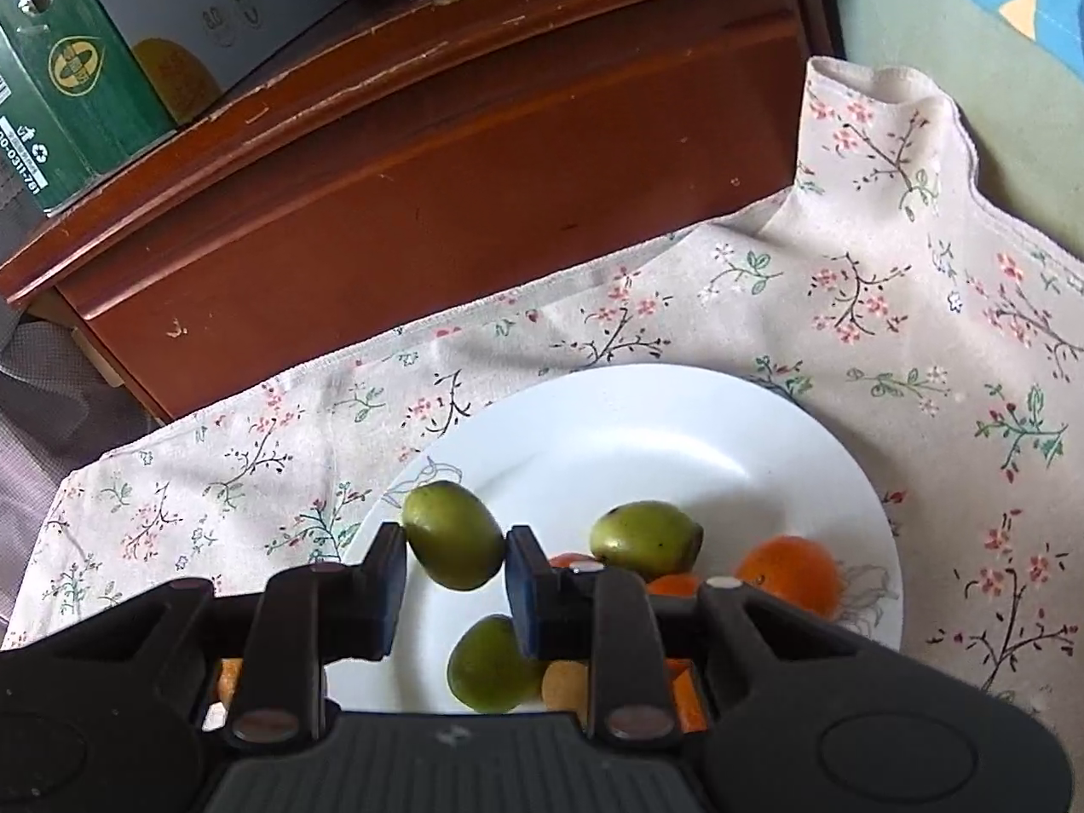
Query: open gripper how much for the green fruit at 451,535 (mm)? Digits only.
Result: 20
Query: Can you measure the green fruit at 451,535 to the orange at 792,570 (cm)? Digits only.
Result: 9.8
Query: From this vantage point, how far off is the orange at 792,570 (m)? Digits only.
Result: 0.154
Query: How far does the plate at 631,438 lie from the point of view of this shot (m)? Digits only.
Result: 0.241
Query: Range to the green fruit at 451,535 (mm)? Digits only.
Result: 140
